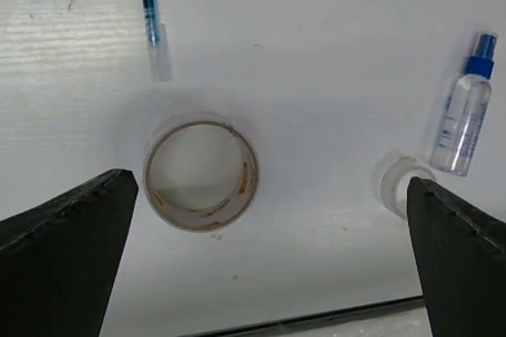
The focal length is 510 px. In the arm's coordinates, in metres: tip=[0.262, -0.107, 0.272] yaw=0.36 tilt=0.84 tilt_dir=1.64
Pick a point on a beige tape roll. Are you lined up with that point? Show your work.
Beige tape roll: pixel (224, 210)
Spot straight below the gripper: (188, 124)
Error right in the image ≈ 0.030 m
Error up in the image ≈ -0.070 m
Image right, in the arm's axes = (cos(yaw), sin(yaw)) = (cos(0.36), sin(0.36)) = (0.936, 0.352)
Image up, in the arm's axes = (-sin(yaw), cos(yaw)) = (-0.352, 0.936)
Move = error right × image right + error up × image up = 0.030 × (0.936, 0.352) + (-0.070) × (-0.352, 0.936) = (0.053, -0.055) m
Target = tip + move = (0.262, -0.107) + (0.053, -0.055) = (0.315, -0.162) m
Distance to move = √(0.053² + (-0.055)²) = 0.076 m
Lined up (within 0.02 m)? 0.076 ≥ 0.02, so no
